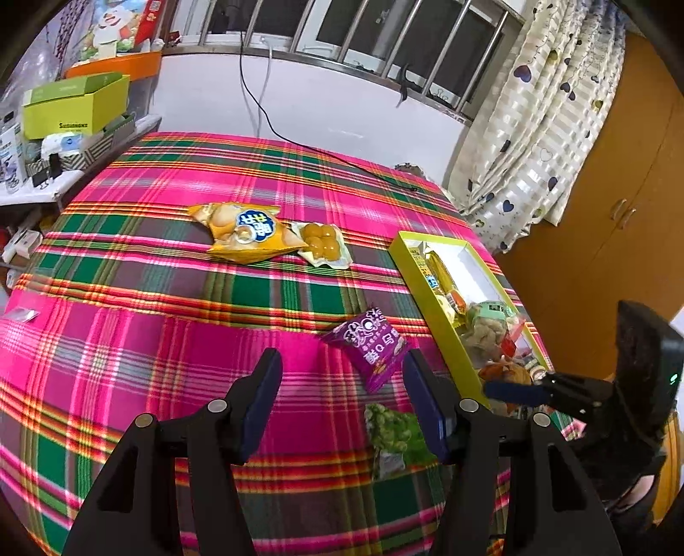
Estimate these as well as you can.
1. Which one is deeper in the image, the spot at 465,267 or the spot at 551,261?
spot at 551,261
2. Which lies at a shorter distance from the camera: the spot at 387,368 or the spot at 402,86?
spot at 387,368
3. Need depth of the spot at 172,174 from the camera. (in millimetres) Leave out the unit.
328
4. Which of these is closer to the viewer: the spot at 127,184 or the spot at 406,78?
spot at 127,184
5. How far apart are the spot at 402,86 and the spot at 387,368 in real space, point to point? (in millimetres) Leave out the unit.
805
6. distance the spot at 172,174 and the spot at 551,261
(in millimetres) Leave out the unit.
1225
